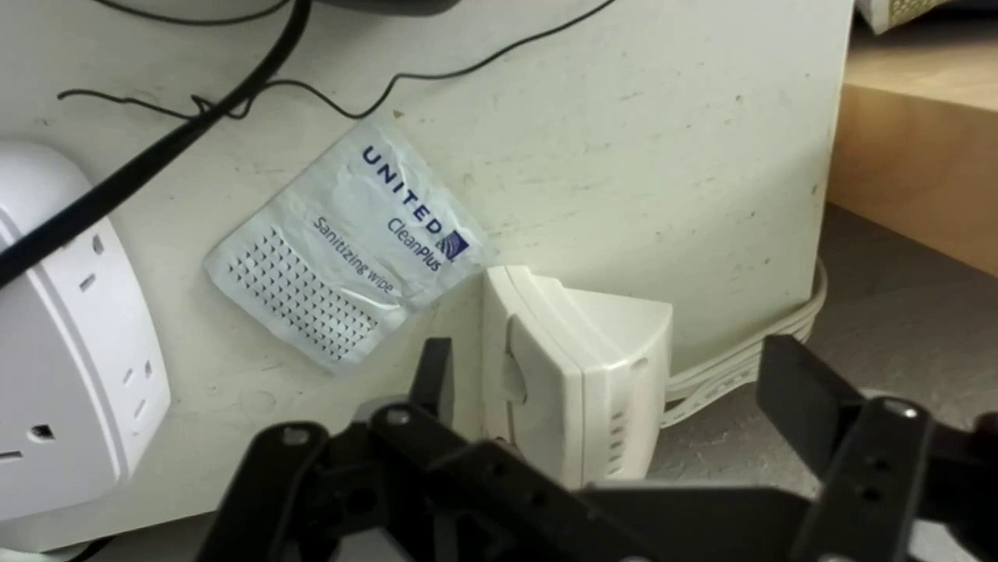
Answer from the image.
Prompt: Hey, which is nearer the camera, the outlet block or the wipe packet?
Response: outlet block

Prompt: how wide would u say the wipe packet is
[cm]
Response: 7.7

Prompt: How far off is the cream box from whoever took this picture (cm)?
Response: 18.3

Prompt: Roughly how far is the wipe packet at (350,242) from the outlet block at (65,350) in the actual scene (cm)?
Response: 8.1

